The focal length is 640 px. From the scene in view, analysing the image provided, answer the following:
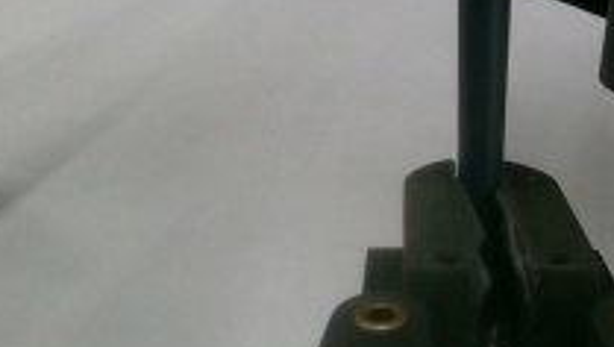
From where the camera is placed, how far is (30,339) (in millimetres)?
199

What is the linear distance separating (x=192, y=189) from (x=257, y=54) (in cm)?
10.3

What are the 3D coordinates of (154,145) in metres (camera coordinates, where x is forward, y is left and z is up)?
(0.269, 0.059, 0.011)

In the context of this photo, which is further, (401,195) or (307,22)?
(307,22)

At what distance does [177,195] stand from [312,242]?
0.176 ft

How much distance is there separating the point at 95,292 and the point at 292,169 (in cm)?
9.2

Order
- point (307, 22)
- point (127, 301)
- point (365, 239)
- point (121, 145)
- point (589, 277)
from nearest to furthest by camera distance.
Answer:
point (589, 277), point (127, 301), point (365, 239), point (121, 145), point (307, 22)

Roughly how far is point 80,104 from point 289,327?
136mm

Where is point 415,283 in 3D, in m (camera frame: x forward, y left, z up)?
(0.078, -0.014, -0.014)

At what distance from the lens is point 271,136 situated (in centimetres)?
28.3

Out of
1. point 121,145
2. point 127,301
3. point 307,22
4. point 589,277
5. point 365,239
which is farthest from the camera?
point 307,22

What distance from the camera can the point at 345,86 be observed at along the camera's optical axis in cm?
32.2

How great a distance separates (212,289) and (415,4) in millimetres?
255

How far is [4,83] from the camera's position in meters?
0.284

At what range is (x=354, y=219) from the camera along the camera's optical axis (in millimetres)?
253

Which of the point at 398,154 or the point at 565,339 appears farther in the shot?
the point at 398,154

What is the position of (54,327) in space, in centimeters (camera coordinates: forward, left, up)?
(20.2, 7.3, -4.6)

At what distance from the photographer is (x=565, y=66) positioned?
1.233ft

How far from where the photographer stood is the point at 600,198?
11.23 inches

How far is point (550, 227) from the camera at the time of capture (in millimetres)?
85

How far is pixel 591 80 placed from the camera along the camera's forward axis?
367 mm

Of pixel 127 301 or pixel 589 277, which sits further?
pixel 127 301

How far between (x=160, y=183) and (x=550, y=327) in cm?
19.8
